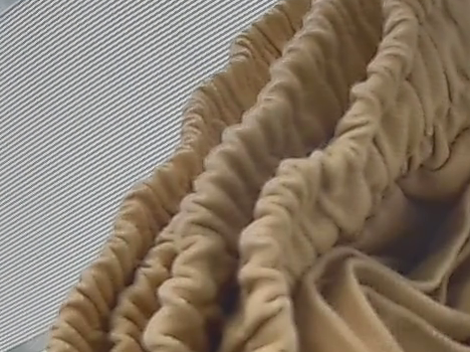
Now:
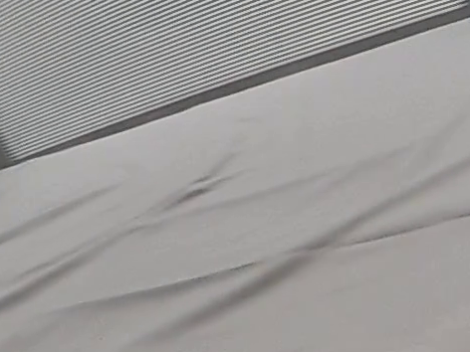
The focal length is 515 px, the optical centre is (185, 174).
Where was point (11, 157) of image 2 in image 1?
out of view
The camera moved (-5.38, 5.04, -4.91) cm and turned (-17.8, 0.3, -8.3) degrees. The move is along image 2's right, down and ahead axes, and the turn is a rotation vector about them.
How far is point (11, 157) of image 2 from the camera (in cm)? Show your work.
Same point in image 1: out of view, so can't triangulate
Depth by eye ≈ 146.0 cm
